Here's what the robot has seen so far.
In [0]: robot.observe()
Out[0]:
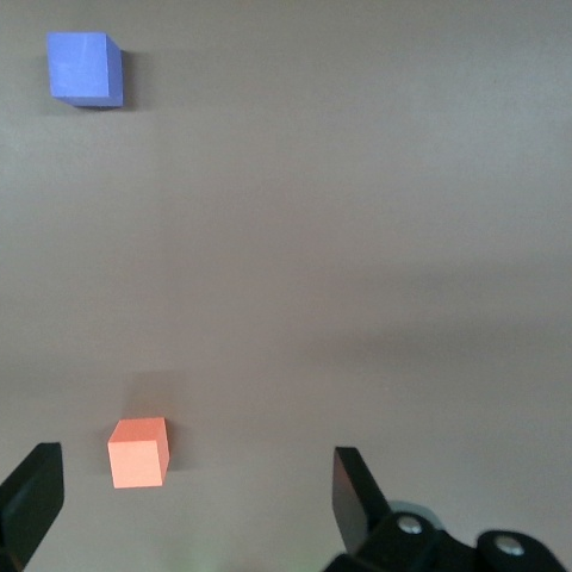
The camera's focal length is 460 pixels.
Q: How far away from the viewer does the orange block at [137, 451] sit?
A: The orange block at [137, 451] sits 560 mm from the camera.
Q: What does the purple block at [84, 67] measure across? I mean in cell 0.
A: To grasp the purple block at [84, 67], the gripper must open about 76 mm.
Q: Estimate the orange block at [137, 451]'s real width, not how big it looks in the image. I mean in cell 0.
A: To grasp the orange block at [137, 451], the gripper must open about 79 mm.
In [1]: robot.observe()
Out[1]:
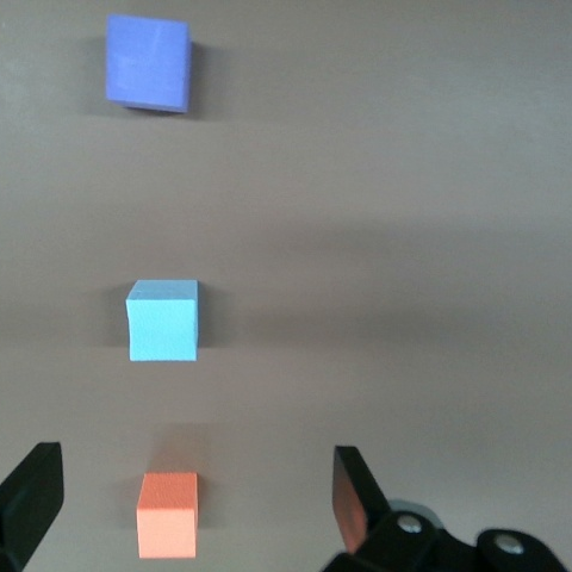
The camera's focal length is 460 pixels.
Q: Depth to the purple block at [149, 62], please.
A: The distance between the lens and the purple block at [149, 62] is 353 mm.
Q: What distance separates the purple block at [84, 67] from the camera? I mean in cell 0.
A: The distance from the camera to the purple block at [84, 67] is 461 mm.
